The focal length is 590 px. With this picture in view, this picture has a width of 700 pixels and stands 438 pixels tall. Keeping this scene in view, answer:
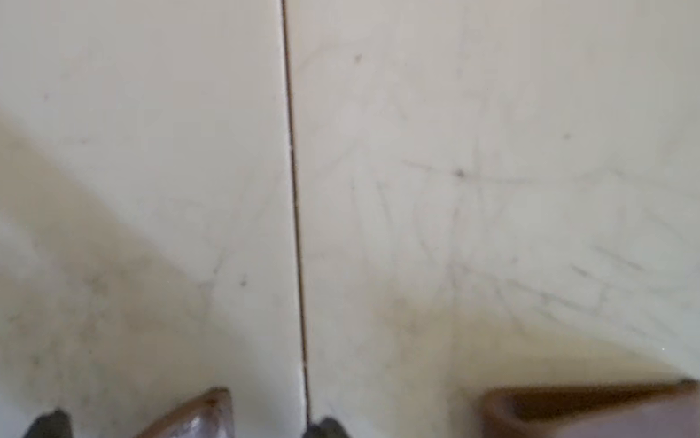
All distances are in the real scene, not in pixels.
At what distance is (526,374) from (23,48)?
0.10m

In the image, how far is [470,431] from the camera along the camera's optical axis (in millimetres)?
111

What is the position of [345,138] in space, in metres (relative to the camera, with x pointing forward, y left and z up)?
(0.100, 0.001, 0.012)

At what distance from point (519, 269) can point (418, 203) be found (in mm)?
18

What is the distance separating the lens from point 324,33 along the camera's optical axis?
0.10 m

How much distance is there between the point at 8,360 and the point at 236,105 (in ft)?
0.19

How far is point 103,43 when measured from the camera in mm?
89

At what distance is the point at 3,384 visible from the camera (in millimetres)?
96

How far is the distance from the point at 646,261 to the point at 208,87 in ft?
0.24

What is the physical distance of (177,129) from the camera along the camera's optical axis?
0.309ft

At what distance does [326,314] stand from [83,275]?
0.134 feet

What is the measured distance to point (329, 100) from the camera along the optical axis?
3.87 inches

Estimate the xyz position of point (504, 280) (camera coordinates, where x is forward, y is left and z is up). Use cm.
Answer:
(10.9, -2.3, -0.8)

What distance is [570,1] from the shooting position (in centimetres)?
10.3

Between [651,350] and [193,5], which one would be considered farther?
[651,350]

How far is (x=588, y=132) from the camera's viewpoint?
0.11m

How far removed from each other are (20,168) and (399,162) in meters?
0.06

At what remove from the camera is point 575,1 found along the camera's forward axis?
4.07 inches

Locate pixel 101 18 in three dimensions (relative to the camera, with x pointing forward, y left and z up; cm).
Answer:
(8.9, 4.0, 3.1)

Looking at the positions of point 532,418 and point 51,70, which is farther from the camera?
point 532,418
